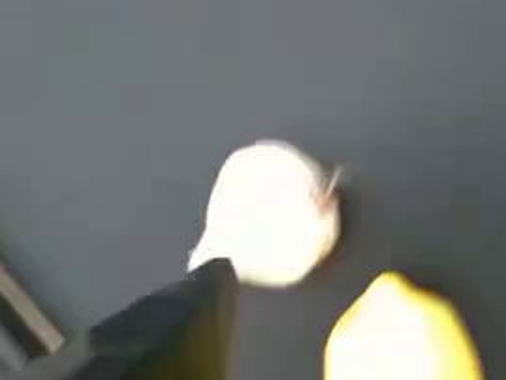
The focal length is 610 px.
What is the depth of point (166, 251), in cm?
26.5
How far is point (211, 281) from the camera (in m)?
0.093
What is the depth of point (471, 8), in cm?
23.7
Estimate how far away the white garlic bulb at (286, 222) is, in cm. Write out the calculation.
Actual span ≈ 4.9 cm
Edge pixels: (209, 196), (337, 240)
Span in the image = √((337 − 209)² + (240 − 196)²) = 135 px
Distance from the camera = focal length × actual span ÷ span in the image = 610 × 4.9 ÷ 135 = 22.1 cm
